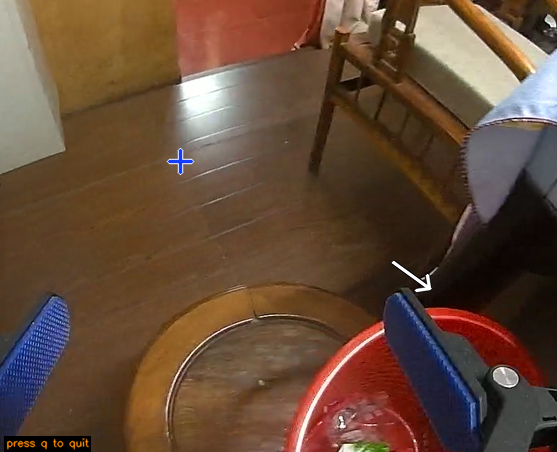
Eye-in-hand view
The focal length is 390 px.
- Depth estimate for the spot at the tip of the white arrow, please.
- 41.1 cm
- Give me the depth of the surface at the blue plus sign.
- 110.7 cm
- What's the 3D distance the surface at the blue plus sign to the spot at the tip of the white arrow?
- 87.3 cm
